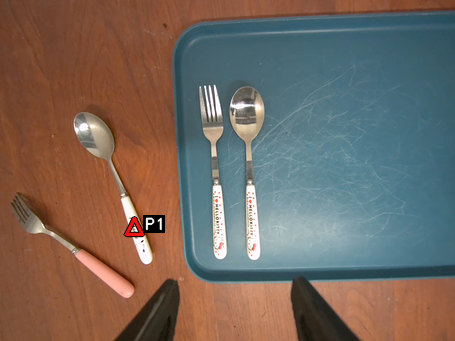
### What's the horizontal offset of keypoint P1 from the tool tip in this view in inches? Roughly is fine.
5 inches left, roughly.

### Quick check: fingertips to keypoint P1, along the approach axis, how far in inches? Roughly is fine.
Something like 4 inches.

